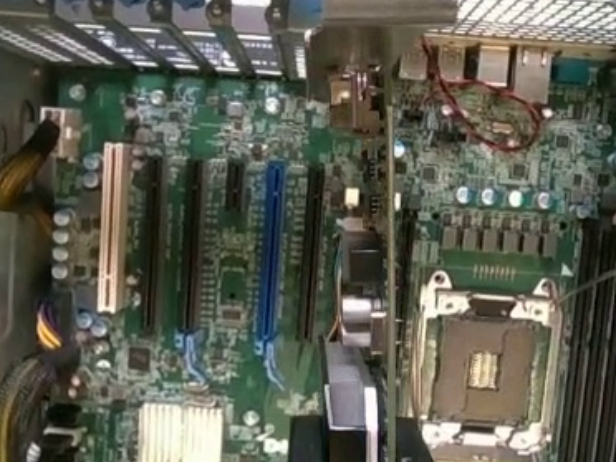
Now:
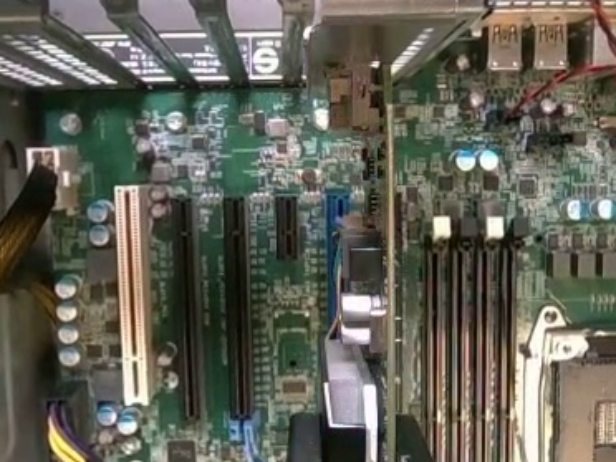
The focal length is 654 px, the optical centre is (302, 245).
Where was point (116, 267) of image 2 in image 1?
[100, 204]
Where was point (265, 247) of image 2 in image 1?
[218, 202]
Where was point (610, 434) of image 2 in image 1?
[481, 379]
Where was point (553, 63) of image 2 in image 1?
[451, 77]
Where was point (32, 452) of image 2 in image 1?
[23, 339]
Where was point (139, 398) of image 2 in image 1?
[109, 307]
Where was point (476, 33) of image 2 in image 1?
hidden
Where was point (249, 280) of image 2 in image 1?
[202, 226]
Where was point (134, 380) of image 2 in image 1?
[106, 293]
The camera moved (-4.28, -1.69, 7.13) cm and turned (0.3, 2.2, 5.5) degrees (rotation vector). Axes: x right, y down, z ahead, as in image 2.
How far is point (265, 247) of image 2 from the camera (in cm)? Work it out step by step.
Match in image 1: (218, 202)
Lens distortion: small
Corrected for the turn = (218, 202) rotated by (-0.3, -2.2, -5.5) degrees = (189, 215)
Parallax in x = 189 − 265 = -76 px
Pixels from centre = 189 − 302 = -113 px
Depth = (focal length × move right − pixels from centre × move ahead) ÷ parallax = (654 × (-4.28) − (-113) × 7.13) ÷ (-76) = (-2799.12 − (-805.69)) ÷ (-76) = -1993.43 ÷ (-76) = 26.2 cm
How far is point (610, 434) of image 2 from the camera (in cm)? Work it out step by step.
Match in image 1: (481, 379)
Lens distortion: small
Corrected for the turn = (481, 379) rotated by (-0.3, -2.2, -5.5) degrees = (466, 365)
Parallax in x = 466 − 610 = -144 px
Pixels from centre = 466 − 302 = 164 px
Depth = (focal length × move right − pixels from centre × move ahead) ÷ parallax = (654 × (-4.28) − 164 × 7.13) ÷ (-144) = (-2799.12 − 1169.32) ÷ (-144) = -3968.44 ÷ (-144) = 27.6 cm
